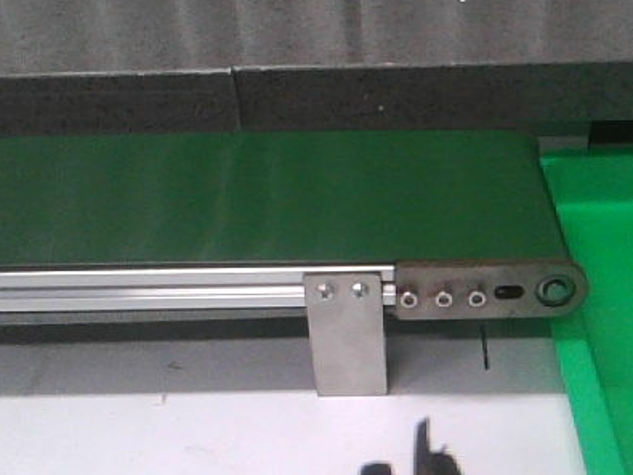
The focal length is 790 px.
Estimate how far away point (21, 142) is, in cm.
44.9
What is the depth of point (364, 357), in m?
0.355
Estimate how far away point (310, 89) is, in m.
0.490
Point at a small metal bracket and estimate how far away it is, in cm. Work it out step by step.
Position in the image: (342, 299)
Edge pixels: (309, 335), (383, 332)
Size in the image = √((383 - 309)² + (335 - 332)²) = 74 px
Physical size ≈ 3.3 cm
Distance from the camera = focal length × physical size / size in the image = 790 × 3.3 / 74 = 35.2 cm
